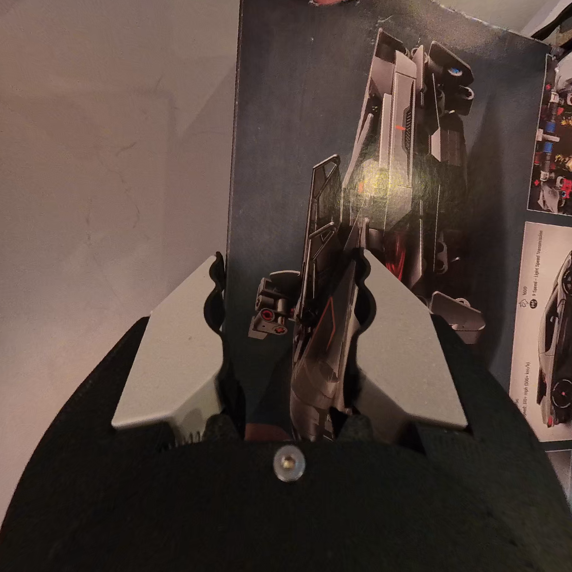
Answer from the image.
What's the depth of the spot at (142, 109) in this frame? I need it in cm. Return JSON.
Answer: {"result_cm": 18.1}
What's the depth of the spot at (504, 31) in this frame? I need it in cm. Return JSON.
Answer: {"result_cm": 15.7}
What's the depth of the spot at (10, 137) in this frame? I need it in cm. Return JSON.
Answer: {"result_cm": 16.6}
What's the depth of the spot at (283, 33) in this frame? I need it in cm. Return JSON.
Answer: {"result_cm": 12.9}
